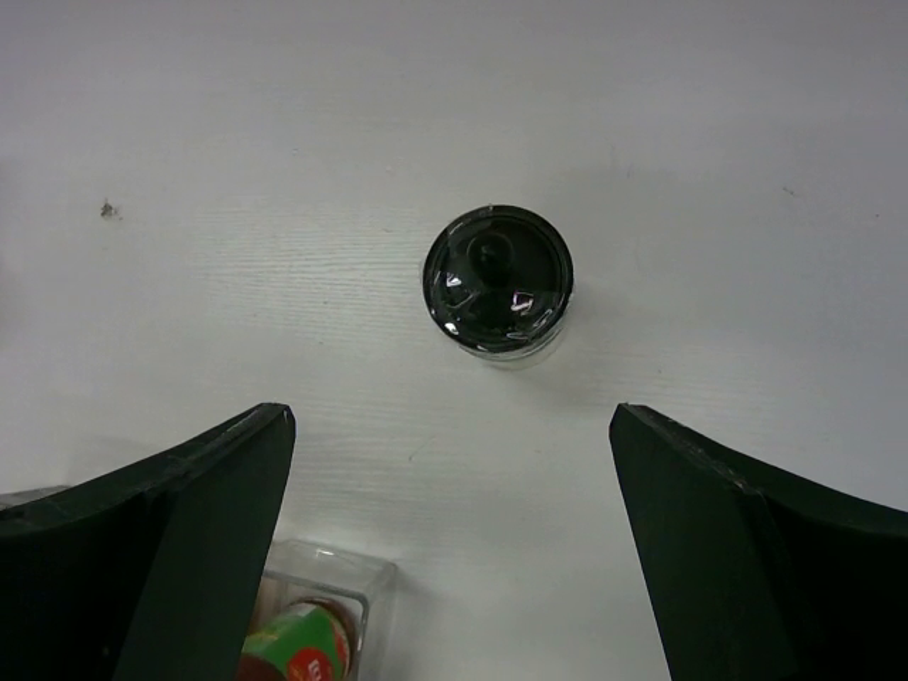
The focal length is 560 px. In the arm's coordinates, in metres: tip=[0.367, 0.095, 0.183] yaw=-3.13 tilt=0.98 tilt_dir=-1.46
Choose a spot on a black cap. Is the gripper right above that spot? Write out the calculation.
Black cap: pixel (505, 263)
Spot straight below the gripper: (503, 410)
Error right in the image ≈ 0.014 m
Error up in the image ≈ 0.051 m
Image right, in the arm's axes = (cos(yaw), sin(yaw)) = (cos(-3.13), sin(-3.13)) = (-1.000, -0.012)
Image up, in the arm's axes = (-sin(yaw), cos(yaw)) = (0.012, -1.000)
Move = error right × image right + error up × image up = 0.014 × (-1.000, -0.012) + 0.051 × (0.012, -1.000) = (-0.013, -0.051) m
New position = tip + move = (0.367, 0.095) + (-0.013, -0.051) = (0.354, 0.044) m
Distance to move = √((-0.013)² + (-0.051)²) = 0.053 m
Lined up (within 0.02 m)? 0.053 ≥ 0.02, so no
